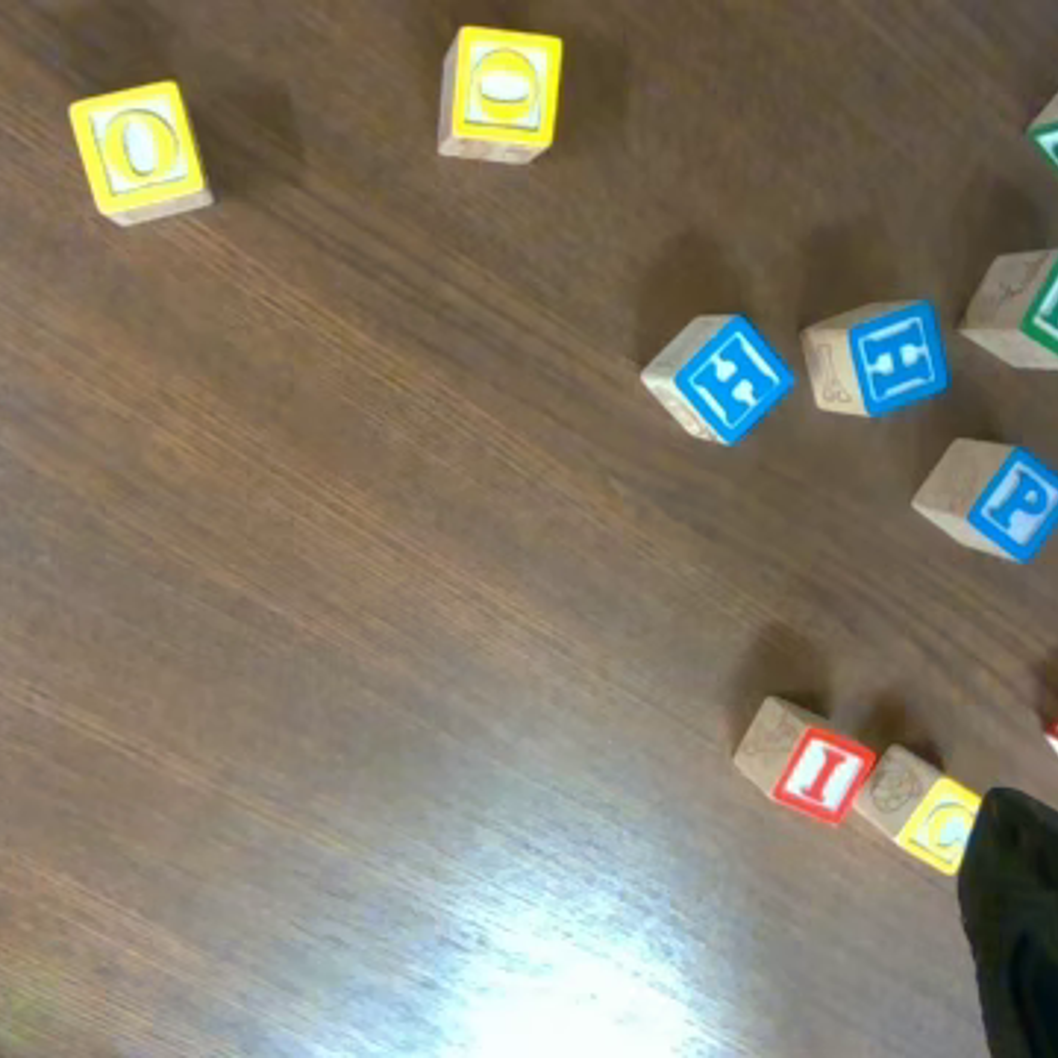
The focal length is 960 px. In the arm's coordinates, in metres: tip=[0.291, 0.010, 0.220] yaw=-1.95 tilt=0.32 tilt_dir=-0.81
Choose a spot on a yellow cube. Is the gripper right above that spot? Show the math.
Yellow cube: at (136, 145)
Spot straight below the gripper: (338, 515)
Offset right in the picture ≈ -0.057 m
Offset up in the picture ≈ 0.110 m
Picture right, in the arm's axes = (cos(yaw), sin(yaw)) = (cos(-1.95), sin(-1.95)) = (-0.370, -0.929)
Picture up, in the arm's axes = (-sin(yaw), cos(yaw)) = (0.929, -0.370)
Move = offset right × picture right + offset up × picture up = -0.057 × (-0.370, -0.929) + 0.110 × (0.929, -0.370) = (0.123, 0.012) m
Goal = tip + move = (0.291, 0.010) + (0.123, 0.012) = (0.414, 0.022) m
Length of the move = √(0.123² + 0.012²) = 0.124 m
Lined up (within 0.02 m)? 0.124 ≥ 0.02, so no
